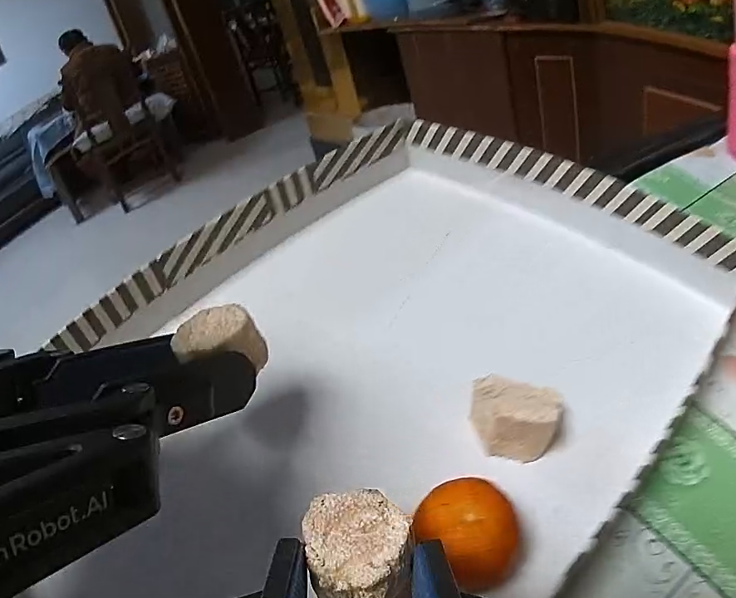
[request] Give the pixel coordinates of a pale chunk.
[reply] (x=516, y=415)
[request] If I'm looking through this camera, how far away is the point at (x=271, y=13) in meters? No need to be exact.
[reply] about 3.8m
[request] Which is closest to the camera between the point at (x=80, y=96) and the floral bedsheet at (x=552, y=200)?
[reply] This photo doesn't show any floral bedsheet.
